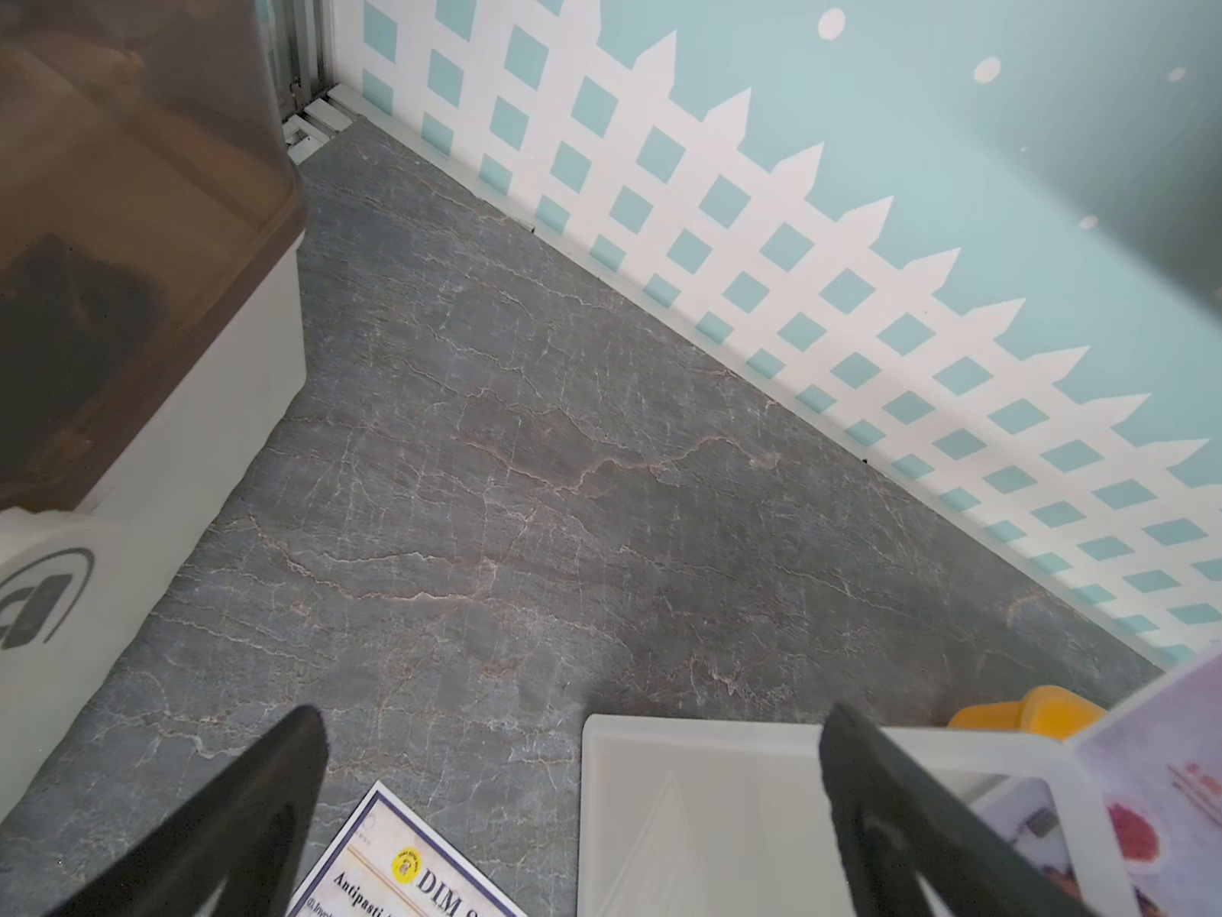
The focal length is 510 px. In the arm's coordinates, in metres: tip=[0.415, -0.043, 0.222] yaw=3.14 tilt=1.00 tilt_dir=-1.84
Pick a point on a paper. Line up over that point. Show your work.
Paper: at (390, 870)
Spot straight below the gripper: (417, 732)
Error right in the image ≈ -0.005 m
Error up in the image ≈ -0.054 m
Image right, in the arm's axes = (cos(yaw), sin(yaw)) = (cos(3.14), sin(3.14)) = (-1.000, 0.002)
Image up, in the arm's axes = (-sin(yaw), cos(yaw)) = (-0.002, -1.000)
Move = error right × image right + error up × image up = -0.005 × (-1.000, 0.002) + (-0.054) × (-0.002, -1.000) = (0.005, 0.054) m
New position = tip + move = (0.415, -0.043) + (0.005, 0.054) = (0.420, 0.011) m
Distance to move = √(0.005² + 0.054²) = 0.054 m
Lined up already (within 0.02 m)? 0.054 ≥ 0.02, so no
